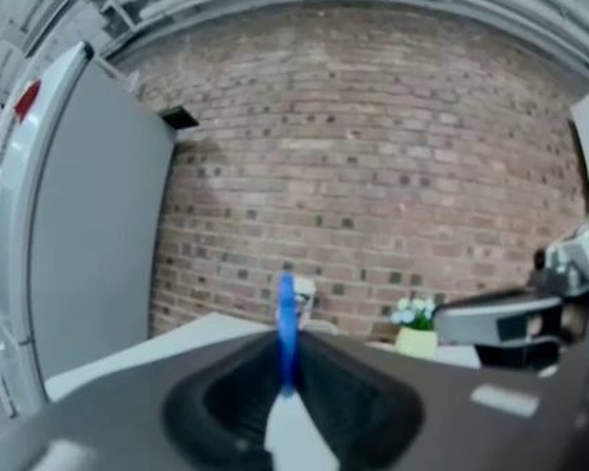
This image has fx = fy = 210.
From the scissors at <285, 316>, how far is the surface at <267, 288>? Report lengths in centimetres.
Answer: 65.4 cm.
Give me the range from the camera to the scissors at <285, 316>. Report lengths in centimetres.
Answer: 11.2 cm.
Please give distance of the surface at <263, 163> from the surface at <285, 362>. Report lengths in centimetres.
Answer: 77.9 cm.
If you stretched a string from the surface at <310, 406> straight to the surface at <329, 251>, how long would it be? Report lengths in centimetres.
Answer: 64.1 cm.
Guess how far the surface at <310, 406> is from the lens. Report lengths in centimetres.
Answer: 8.7 cm.
